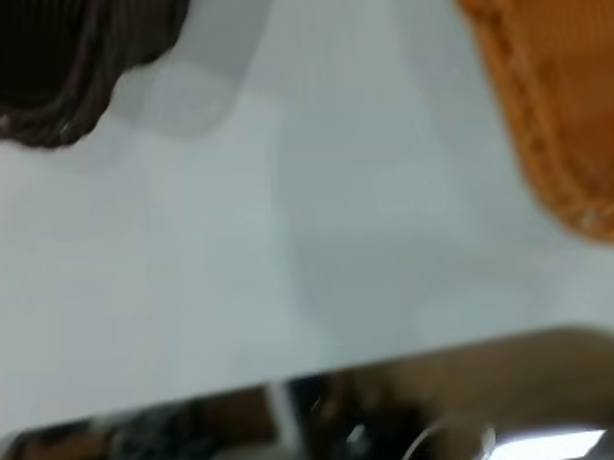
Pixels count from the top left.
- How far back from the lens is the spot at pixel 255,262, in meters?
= 0.512
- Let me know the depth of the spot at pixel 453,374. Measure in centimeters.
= 122.3
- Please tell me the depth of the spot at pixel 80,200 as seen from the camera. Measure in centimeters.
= 56.0
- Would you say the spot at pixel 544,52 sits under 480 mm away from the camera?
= yes
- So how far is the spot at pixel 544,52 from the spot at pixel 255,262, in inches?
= 7.7
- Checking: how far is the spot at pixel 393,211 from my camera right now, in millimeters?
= 471
